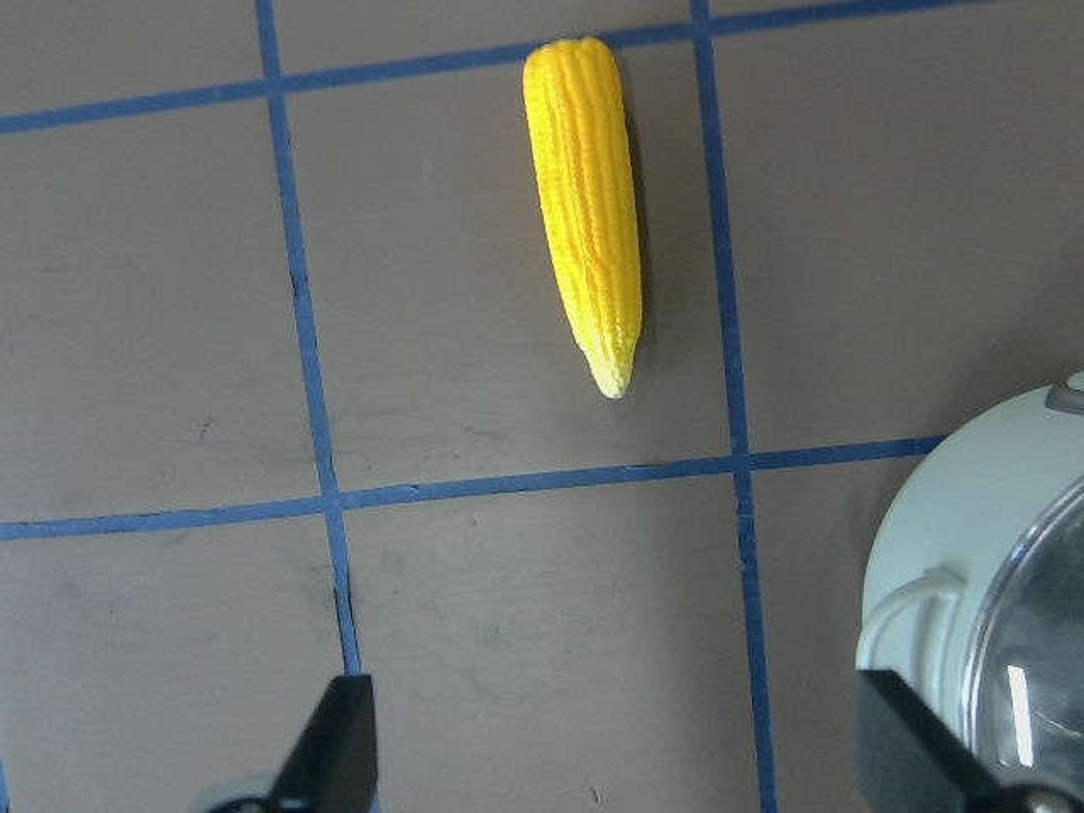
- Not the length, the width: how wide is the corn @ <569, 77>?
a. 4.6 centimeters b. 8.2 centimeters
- a.
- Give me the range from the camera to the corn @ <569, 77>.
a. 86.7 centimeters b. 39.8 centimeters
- b.
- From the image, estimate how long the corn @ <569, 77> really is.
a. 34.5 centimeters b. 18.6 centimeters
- b.
